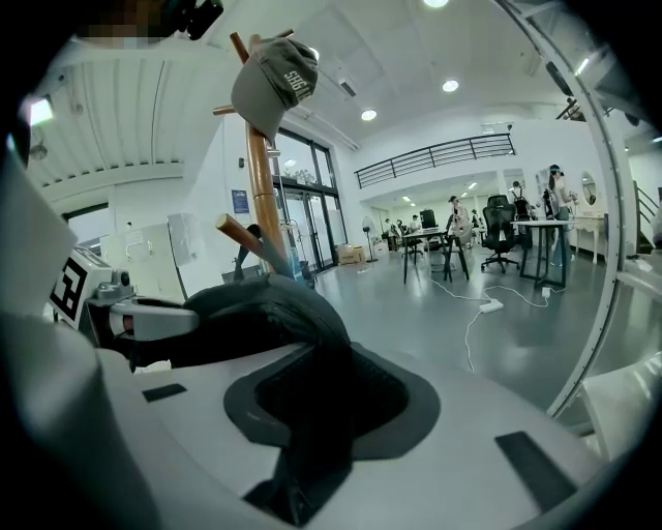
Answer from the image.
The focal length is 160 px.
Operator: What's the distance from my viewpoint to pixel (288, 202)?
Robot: ~3.73 metres
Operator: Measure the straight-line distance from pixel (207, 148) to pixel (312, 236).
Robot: ~3.26 metres
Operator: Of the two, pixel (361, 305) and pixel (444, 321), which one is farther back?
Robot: pixel (361, 305)
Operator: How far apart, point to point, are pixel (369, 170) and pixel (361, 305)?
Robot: ~5.50 metres
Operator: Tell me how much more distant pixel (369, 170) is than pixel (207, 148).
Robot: ~4.04 metres
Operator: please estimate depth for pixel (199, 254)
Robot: ~1.70 metres
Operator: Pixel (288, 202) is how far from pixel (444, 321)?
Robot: ~3.95 metres
